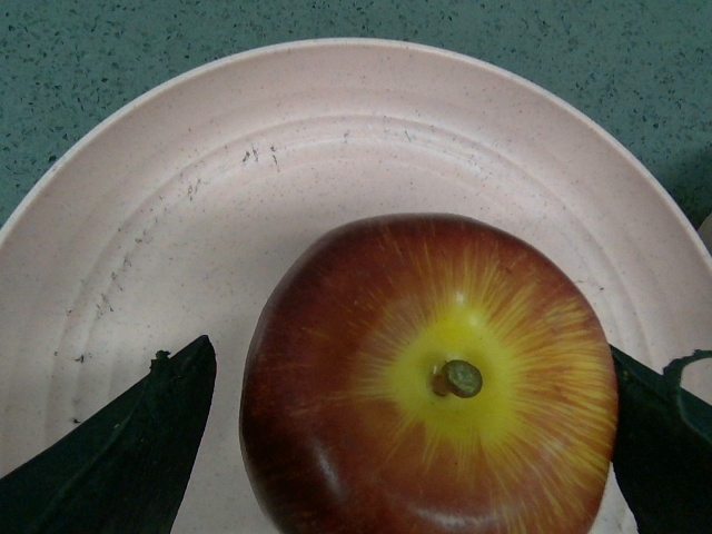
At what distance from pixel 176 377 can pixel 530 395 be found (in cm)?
6.3

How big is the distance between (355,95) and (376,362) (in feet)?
0.374

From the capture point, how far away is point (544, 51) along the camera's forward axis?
0.640ft

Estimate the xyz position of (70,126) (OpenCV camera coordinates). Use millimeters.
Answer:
(-106, -55, 164)

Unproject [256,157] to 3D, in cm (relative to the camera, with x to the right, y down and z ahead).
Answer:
(-3.5, -4.1, 15.6)

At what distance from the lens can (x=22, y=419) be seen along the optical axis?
122 mm

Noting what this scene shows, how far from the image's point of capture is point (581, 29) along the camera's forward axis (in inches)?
7.92

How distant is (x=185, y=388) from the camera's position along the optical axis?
84mm

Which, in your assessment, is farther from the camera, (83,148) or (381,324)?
(83,148)

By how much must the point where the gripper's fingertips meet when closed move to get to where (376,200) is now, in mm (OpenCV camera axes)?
(-3, -45, 59)

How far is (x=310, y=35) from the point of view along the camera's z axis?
18.6 cm

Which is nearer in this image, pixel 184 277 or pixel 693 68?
pixel 184 277

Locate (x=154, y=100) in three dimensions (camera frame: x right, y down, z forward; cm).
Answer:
(-6.3, -5.4, 13.8)

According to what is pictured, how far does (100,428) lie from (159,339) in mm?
73

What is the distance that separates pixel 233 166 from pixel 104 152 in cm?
4.0

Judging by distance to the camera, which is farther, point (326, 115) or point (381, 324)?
point (326, 115)

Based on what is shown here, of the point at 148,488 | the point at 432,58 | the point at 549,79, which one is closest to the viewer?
the point at 148,488

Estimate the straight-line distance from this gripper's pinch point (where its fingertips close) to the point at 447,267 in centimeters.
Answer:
2.9

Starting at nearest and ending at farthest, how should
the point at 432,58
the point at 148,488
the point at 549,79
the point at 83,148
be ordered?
the point at 148,488
the point at 83,148
the point at 432,58
the point at 549,79

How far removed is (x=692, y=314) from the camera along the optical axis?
5.53 inches

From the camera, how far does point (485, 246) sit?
8.5 centimetres

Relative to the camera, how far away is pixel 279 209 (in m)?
0.155

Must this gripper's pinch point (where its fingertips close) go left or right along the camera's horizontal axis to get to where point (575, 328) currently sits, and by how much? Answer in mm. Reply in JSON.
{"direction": "right", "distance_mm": 29}

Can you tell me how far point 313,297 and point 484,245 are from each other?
0.034 metres

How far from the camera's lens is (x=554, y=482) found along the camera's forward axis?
70 millimetres

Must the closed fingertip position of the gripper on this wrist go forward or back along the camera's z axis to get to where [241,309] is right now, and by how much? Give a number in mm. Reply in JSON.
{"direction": "forward", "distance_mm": 43}

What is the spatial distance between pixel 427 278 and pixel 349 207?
0.276ft
